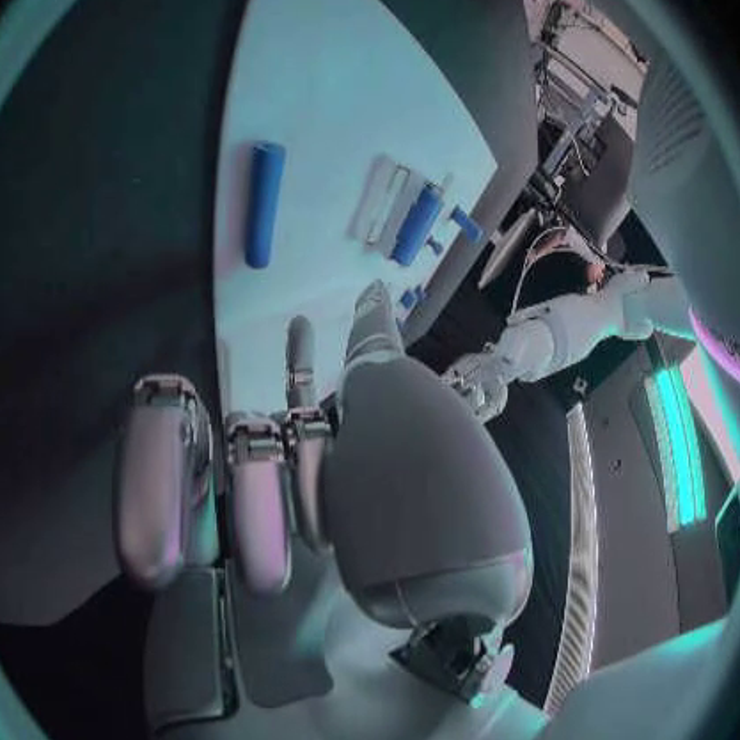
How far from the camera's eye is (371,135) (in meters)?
0.124

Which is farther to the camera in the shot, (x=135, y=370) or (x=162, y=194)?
(x=135, y=370)

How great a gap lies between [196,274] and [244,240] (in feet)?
0.098

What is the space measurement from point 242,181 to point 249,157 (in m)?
0.010

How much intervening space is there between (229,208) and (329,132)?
62mm

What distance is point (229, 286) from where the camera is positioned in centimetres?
12.1

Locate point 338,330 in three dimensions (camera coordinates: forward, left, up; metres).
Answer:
(0.270, 0.036, 0.036)

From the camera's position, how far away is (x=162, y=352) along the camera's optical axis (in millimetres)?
109

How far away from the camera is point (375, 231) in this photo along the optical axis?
176mm

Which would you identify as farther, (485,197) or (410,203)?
(485,197)

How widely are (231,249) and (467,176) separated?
0.908ft

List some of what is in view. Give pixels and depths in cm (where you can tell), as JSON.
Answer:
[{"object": "board", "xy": [354, 103]}, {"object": "rod", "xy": [263, 203], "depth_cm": 9.0}]

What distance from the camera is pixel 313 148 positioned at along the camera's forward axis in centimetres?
10.5

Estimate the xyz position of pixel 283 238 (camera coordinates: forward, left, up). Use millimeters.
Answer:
(131, 52, 65)

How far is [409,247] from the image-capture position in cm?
20.1

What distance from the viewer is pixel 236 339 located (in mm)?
155

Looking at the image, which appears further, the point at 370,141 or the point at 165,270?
the point at 370,141

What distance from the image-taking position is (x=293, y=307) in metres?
0.182
